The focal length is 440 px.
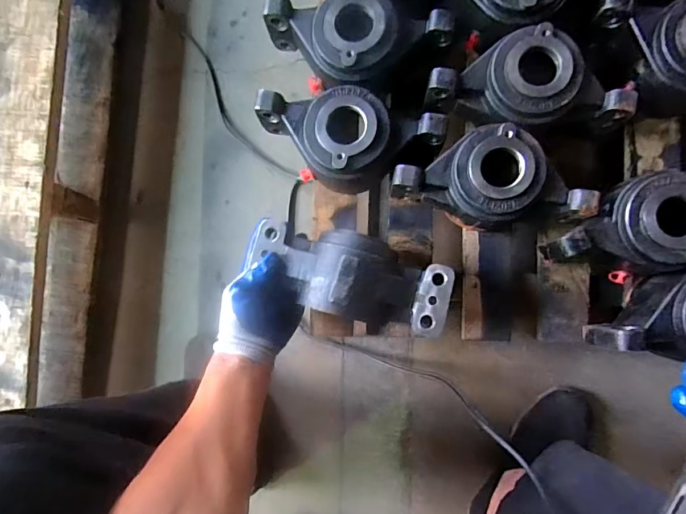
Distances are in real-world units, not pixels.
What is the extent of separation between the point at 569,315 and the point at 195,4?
765 mm

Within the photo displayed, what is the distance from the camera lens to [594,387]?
2.095ft

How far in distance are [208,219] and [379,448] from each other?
46.0 cm

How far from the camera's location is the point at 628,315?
1.767 ft

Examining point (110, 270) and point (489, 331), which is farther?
point (110, 270)

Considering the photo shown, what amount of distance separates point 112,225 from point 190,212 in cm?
13.4

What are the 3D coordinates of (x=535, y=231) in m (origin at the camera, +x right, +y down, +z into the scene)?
(0.258, -0.032, 0.592)

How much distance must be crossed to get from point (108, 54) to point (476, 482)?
913 mm

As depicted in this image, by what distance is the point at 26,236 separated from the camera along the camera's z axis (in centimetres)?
62.2

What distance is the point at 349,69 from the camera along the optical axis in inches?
20.87

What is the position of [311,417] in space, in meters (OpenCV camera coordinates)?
(-0.050, 0.257, 0.679)

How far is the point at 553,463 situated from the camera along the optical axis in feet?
1.755

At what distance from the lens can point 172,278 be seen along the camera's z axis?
713 mm

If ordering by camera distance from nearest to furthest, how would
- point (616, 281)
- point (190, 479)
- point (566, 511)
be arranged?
1. point (190, 479)
2. point (566, 511)
3. point (616, 281)

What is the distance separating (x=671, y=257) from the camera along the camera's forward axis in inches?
18.99

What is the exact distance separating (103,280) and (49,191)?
0.529 ft

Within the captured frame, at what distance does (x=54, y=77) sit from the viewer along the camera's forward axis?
65.1cm

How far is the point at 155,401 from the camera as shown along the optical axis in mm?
499

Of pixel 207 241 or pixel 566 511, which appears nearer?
pixel 566 511

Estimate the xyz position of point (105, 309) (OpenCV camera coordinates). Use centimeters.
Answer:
(-39.5, 8.9, 72.3)

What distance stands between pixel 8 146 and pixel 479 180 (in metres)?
0.648

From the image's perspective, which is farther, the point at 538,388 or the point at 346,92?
the point at 538,388

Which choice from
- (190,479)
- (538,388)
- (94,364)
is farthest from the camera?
(94,364)
